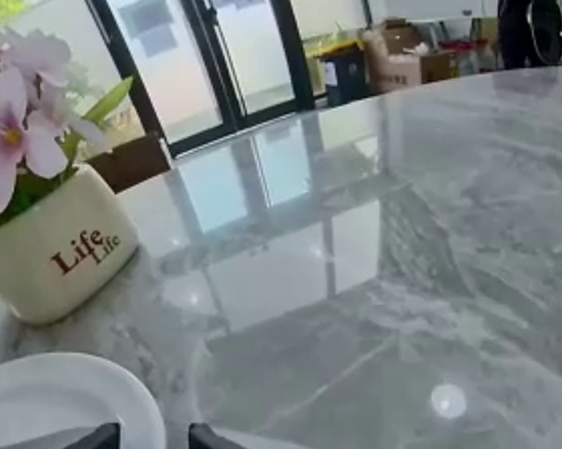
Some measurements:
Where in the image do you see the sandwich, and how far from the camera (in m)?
I'd need a view that shows the sandwich, and this one doesn't.

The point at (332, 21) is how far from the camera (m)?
2.98 metres

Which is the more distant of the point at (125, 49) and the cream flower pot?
The point at (125, 49)

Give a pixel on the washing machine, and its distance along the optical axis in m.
This photo doesn't show any washing machine.

